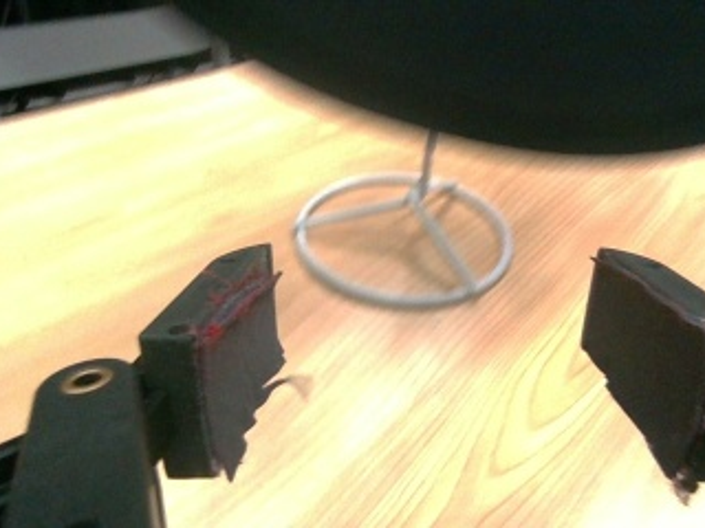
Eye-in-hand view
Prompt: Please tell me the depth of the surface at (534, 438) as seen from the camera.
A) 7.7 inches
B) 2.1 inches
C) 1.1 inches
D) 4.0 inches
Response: A

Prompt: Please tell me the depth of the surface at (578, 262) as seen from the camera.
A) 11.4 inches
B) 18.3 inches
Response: A

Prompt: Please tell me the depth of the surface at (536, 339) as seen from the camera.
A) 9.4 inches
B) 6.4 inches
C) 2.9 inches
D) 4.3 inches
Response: A

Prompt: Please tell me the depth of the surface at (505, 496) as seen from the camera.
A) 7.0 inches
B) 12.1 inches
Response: A

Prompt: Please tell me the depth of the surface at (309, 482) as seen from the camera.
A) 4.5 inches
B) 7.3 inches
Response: B

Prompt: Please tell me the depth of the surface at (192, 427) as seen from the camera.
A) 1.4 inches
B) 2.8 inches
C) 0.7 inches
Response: B

